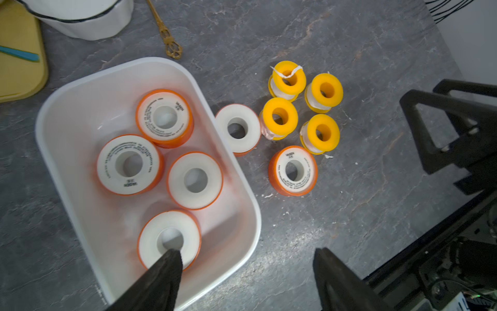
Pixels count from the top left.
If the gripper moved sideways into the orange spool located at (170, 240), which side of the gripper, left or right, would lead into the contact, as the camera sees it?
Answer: left
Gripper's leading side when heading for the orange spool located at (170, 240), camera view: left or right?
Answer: left
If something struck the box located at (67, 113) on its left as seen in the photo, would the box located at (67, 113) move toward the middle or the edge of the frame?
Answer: the middle
